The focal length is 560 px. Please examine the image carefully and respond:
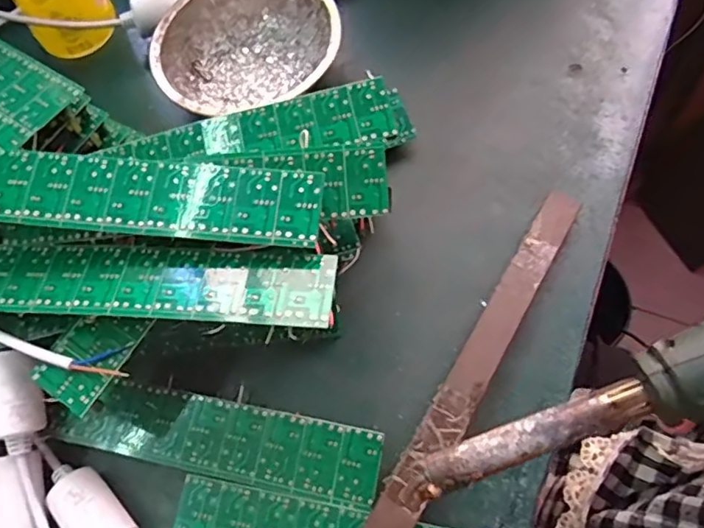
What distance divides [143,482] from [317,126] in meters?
0.218

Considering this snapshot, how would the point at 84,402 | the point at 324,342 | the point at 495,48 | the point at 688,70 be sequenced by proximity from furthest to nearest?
the point at 688,70, the point at 495,48, the point at 324,342, the point at 84,402

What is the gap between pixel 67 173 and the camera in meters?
0.269

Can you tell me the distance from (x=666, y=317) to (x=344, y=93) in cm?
97.4

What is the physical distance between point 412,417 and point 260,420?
0.083 meters

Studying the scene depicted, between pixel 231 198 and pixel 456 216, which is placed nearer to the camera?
pixel 231 198

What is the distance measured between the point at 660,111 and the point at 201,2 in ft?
4.175

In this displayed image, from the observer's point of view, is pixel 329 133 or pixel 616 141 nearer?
pixel 329 133

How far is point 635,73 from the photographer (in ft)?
1.266

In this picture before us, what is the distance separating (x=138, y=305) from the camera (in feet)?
0.830

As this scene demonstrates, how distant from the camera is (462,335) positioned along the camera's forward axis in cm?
32.5

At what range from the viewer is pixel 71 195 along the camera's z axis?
26.5 cm

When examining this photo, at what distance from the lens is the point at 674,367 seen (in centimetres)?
20.0

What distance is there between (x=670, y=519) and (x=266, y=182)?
0.899 ft

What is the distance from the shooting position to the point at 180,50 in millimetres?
397

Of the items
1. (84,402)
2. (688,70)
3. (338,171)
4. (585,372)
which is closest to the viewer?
(84,402)

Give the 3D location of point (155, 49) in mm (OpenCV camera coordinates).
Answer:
(-135, -147, 377)

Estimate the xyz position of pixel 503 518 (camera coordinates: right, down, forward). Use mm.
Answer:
(75, 127, 287)

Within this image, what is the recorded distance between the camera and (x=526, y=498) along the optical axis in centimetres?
29.0

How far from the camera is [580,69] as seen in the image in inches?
15.34

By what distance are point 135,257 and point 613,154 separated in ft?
0.954

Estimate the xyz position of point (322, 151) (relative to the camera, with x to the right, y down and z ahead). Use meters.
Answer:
(-0.016, -0.057, 0.287)

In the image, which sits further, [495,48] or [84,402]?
[495,48]
